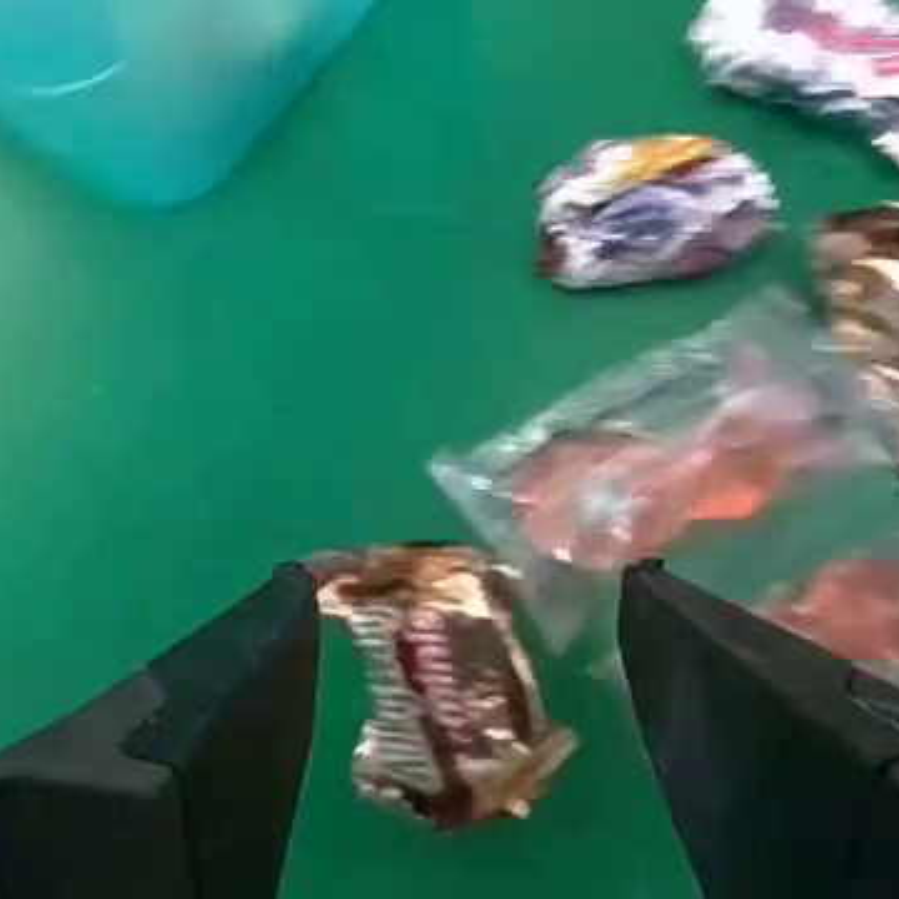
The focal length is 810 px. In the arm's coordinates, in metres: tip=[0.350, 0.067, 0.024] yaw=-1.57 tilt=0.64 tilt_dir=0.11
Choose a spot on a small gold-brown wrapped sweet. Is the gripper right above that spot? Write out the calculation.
Small gold-brown wrapped sweet: at (438, 680)
Spot straight below the gripper: (473, 606)
Gap right in the image ≈ -0.005 m
Gap up in the image ≈ -0.011 m
Image right, in the arm's axes = (cos(yaw), sin(yaw)) = (cos(-1.57), sin(-1.57)) = (0.001, -1.000)
Image up, in the arm's axes = (-sin(yaw), cos(yaw)) = (1.000, 0.001)
Move = gap right × image right + gap up × image up = -0.005 × (0.001, -1.000) + (-0.011) × (1.000, 0.001) = (-0.011, 0.005) m
New position = tip + move = (0.350, 0.067) + (-0.011, 0.005) = (0.339, 0.072) m
Length of the move = √((-0.011)² + 0.005²) = 0.012 m
Lined up (within 0.02 m)? 0.012 < 0.02, so yes
